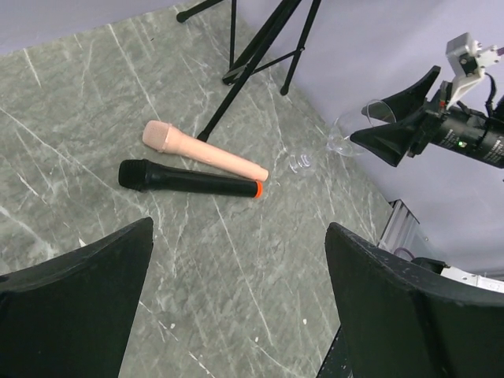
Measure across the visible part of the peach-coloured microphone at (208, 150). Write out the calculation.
Actual span: about 21.4 cm
Edges: (144, 131), (260, 166)
Apparent span = sqrt((260 - 144)^2 + (166 - 131)^2) = 121 px
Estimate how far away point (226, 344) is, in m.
0.467
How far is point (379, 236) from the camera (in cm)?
75.0
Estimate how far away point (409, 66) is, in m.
0.643
